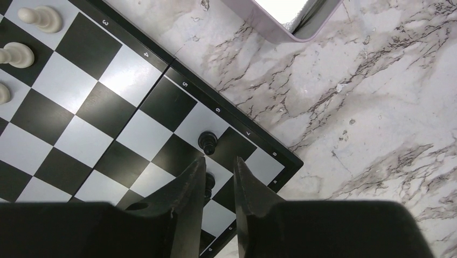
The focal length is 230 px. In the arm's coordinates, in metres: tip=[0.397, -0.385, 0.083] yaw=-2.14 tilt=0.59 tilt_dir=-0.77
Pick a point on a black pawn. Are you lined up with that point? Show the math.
Black pawn: pixel (207, 139)
Spot straight below the gripper: (214, 140)
Gap right in the picture ~ -0.006 m
Gap up in the picture ~ 0.001 m
Picture right, in the arm's axes = (cos(yaw), sin(yaw)) = (cos(-2.14), sin(-2.14)) = (-0.539, -0.842)
Picture up, in the arm's axes = (-sin(yaw), cos(yaw)) = (0.842, -0.539)
Move = gap right * picture right + gap up * picture up = -0.006 * (-0.539, -0.842) + 0.001 * (0.842, -0.539) = (0.004, 0.005) m
Goal = tip + move = (0.397, -0.385) + (0.004, 0.005) = (0.401, -0.380) m
Length of the move = sqrt(0.004**2 + 0.005**2) = 0.006 m
Lined up (within 0.02 m)? 0.006 < 0.02, so yes
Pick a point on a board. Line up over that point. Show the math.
Board: pixel (106, 115)
Spot straight below the gripper: (214, 140)
Gap right in the picture ~ -0.080 m
Gap up in the picture ~ 0.023 m
Picture right, in the arm's axes = (cos(yaw), sin(yaw)) = (cos(-2.14), sin(-2.14)) = (-0.539, -0.842)
Picture up, in the arm's axes = (-sin(yaw), cos(yaw)) = (0.842, -0.539)
Move = gap right * picture right + gap up * picture up = -0.080 * (-0.539, -0.842) + 0.023 * (0.842, -0.539) = (0.062, 0.055) m
Goal = tip + move = (0.397, -0.385) + (0.062, 0.055) = (0.459, -0.330) m
Length of the move = sqrt(0.062**2 + 0.055**2) = 0.083 m
Lined up before moving (within 0.02 m)? 0.083 >= 0.02, so no
